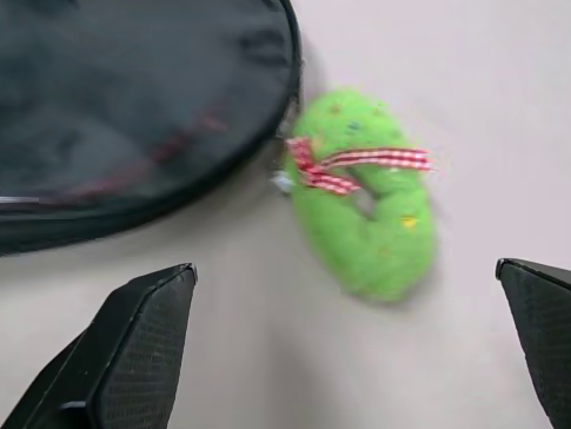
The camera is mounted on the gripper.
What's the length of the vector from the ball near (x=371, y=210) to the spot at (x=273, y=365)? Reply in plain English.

roughly 71 mm

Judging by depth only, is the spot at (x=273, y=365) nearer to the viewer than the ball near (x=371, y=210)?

Yes.

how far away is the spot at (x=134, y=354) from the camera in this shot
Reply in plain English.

Estimated at 70 mm.

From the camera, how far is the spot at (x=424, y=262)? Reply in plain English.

Around 179 mm.

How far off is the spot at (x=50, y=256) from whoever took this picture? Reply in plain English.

It's roughly 153 mm from the lens.

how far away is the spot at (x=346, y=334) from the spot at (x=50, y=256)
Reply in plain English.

Somewhere around 106 mm.

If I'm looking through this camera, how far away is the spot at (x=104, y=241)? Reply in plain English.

The depth is 161 mm.

